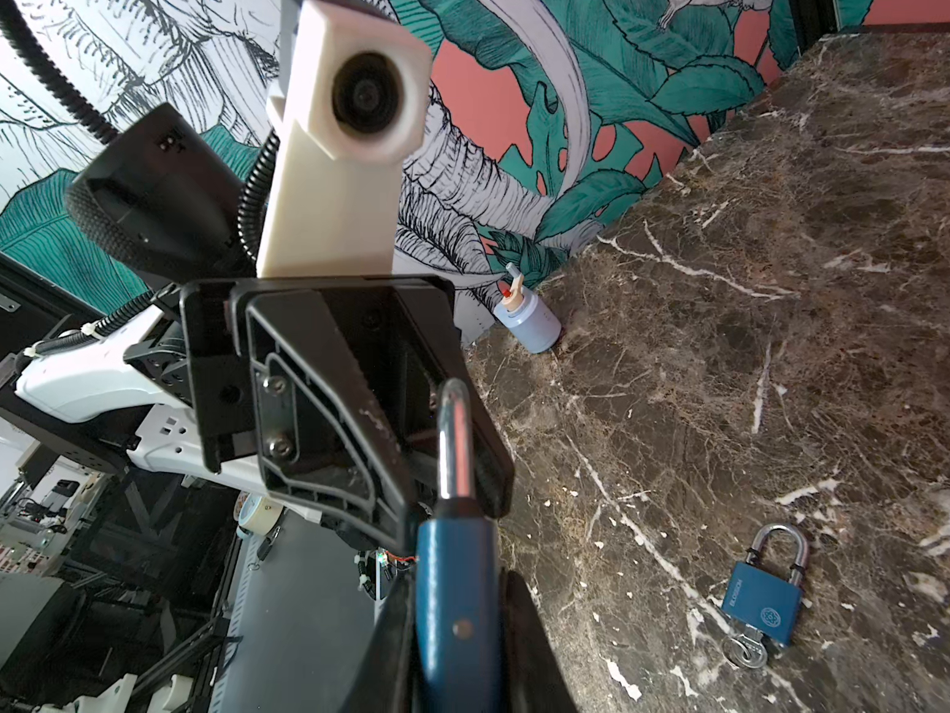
The real-world length of the big blue padlock at pixel (762, 601) comes to approximately 7.1 cm.
Along the camera's viewing axis, the big blue padlock at pixel (762, 601) is 27.2 cm out.
The camera depth at the white bottle at pixel (521, 310) is 52.9 cm.
